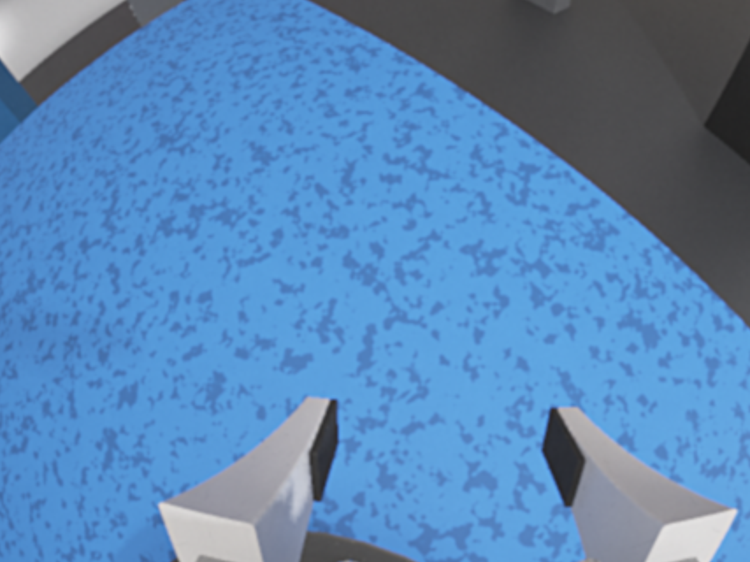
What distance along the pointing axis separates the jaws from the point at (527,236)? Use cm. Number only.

17.7

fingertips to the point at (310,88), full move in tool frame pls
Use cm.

left: 11.1; up: 16.2; forward: 28.7

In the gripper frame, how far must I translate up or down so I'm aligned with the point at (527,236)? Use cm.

up: 3.5

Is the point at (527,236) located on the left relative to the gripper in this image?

nope

